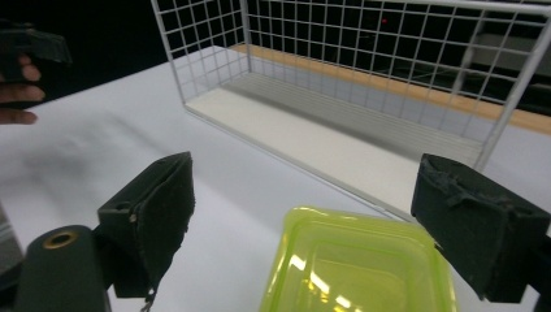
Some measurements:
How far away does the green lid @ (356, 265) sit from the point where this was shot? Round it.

8 inches

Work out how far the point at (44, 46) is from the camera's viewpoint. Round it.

11 inches

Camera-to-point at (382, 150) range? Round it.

13 inches

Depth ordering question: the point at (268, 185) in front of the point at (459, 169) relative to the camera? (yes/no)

no

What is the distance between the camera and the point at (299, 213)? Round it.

9 inches

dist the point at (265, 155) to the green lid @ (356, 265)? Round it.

8 inches

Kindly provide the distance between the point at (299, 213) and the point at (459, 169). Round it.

6 inches

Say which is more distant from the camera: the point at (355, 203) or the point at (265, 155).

the point at (265, 155)

